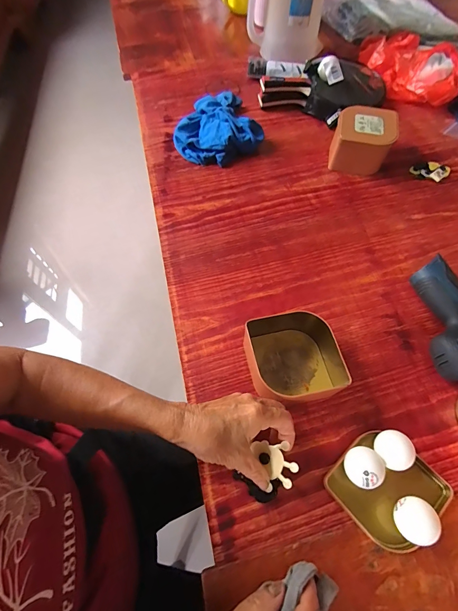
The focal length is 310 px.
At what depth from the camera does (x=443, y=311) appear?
39.7cm

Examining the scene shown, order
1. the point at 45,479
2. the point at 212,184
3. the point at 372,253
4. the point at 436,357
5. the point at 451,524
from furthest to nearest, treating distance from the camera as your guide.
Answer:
the point at 212,184, the point at 372,253, the point at 436,357, the point at 451,524, the point at 45,479

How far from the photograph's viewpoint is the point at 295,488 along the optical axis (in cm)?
33.7

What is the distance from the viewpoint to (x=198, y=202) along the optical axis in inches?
20.74

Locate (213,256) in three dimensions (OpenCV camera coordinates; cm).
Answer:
(-2.4, -7.6, 47.6)

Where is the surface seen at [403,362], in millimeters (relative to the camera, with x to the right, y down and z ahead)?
(229, 75, 403)

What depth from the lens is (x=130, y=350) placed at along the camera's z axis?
961 mm

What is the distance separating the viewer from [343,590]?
0.966 ft

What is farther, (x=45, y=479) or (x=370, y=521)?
(x=370, y=521)

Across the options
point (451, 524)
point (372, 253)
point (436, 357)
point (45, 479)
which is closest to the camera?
point (45, 479)

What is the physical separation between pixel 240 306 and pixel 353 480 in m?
0.243

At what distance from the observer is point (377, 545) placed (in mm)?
311

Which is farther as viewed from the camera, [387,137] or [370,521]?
[387,137]

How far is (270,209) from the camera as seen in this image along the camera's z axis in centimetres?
52.3

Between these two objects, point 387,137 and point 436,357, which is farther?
point 387,137

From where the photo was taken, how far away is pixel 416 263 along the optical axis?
1.554 feet

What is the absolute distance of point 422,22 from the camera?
0.729m

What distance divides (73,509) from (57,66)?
2.295 metres

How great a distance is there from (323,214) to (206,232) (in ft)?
0.652

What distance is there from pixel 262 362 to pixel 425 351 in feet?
0.716

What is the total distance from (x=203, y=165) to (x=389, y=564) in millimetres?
611

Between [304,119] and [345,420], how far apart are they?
0.584 meters

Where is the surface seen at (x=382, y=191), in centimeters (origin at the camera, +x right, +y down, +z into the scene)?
(27.0, -20.1, 54.3)
